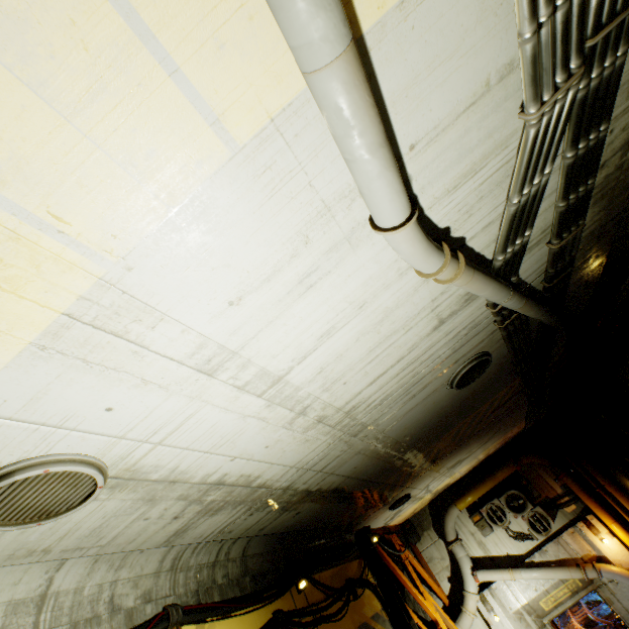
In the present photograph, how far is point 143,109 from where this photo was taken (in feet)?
4.40

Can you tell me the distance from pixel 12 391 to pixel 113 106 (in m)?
1.67

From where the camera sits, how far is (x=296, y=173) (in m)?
1.82

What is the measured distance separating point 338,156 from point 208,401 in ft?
6.96

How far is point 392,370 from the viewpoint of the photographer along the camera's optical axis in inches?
157

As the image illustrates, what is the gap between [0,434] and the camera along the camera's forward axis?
2006mm

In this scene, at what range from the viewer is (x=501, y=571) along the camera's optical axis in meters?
11.4

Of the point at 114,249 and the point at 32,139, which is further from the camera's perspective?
the point at 114,249

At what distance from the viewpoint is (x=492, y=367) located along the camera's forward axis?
583cm

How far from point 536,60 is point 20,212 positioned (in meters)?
2.82

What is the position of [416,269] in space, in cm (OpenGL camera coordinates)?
(82, 36, -258)

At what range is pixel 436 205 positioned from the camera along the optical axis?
8.23 ft

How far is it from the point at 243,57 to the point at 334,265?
1339 mm

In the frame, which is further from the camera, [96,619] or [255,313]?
[96,619]

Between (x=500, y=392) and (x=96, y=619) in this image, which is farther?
(x=500, y=392)

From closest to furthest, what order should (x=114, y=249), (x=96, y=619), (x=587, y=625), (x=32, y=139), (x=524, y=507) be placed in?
(x=32, y=139), (x=114, y=249), (x=96, y=619), (x=524, y=507), (x=587, y=625)

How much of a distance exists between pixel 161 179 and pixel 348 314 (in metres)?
1.81

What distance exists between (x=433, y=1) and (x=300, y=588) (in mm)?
8127

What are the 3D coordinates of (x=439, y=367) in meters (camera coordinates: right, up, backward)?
(1.81, -0.76, -4.65)

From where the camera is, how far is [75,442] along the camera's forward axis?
2329mm

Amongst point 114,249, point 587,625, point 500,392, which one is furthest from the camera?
point 587,625

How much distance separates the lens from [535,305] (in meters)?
4.14

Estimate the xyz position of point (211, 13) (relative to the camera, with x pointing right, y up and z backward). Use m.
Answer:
(-0.40, 1.17, -1.25)
